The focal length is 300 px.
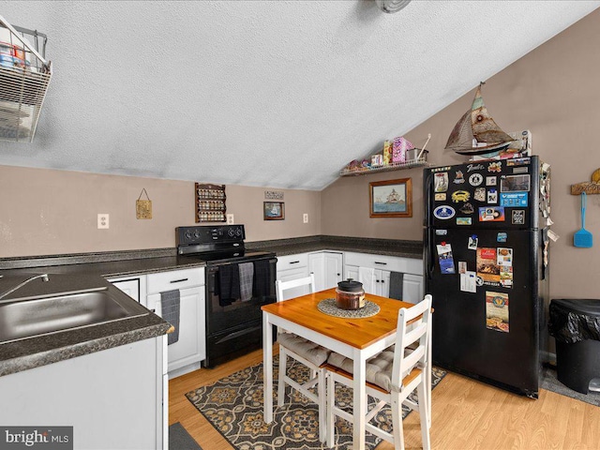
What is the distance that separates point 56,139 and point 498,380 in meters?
3.54

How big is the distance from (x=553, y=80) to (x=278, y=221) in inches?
117

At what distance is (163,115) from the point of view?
6.98 feet

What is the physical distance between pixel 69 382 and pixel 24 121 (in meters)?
1.28

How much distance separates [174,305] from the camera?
2.34 m

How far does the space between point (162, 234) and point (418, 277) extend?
7.99 ft

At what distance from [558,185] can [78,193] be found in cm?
395

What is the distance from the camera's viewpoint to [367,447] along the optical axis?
169 cm

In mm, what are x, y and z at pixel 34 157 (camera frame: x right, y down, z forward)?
(-1918, -491, 2191)

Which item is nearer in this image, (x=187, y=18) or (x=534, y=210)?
(x=187, y=18)

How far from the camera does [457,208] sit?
7.63ft

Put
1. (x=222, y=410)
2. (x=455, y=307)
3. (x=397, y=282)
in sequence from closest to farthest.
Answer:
(x=222, y=410) < (x=455, y=307) < (x=397, y=282)

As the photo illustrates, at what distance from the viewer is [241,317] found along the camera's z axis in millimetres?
2732

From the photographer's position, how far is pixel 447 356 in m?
2.43

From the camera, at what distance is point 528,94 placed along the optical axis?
2.66 m

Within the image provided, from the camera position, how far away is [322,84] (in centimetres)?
228

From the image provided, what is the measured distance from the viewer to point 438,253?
244cm

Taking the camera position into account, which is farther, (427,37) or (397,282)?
(397,282)

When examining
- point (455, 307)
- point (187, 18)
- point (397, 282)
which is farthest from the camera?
point (397, 282)

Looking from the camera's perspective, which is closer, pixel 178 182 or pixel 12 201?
pixel 12 201

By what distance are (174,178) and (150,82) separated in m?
1.22

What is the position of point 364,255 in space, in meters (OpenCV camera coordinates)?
(0.68, 0.32, 3.21)

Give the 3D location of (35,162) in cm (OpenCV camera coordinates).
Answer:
(-196, -46, 225)
